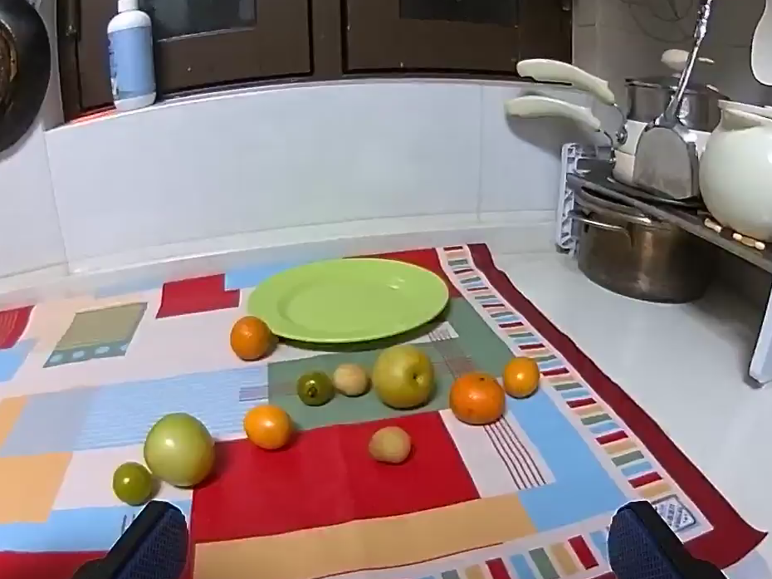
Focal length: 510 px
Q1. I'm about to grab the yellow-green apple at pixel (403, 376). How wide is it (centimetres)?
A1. 5.0

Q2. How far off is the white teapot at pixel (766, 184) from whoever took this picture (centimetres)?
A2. 35.7

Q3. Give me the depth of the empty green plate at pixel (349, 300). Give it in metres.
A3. 0.581

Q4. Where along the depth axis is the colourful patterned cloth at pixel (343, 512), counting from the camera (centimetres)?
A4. 31.0

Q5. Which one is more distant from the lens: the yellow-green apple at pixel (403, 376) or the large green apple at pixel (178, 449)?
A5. yellow-green apple

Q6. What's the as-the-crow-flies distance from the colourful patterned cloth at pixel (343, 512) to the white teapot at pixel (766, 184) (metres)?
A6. 0.447

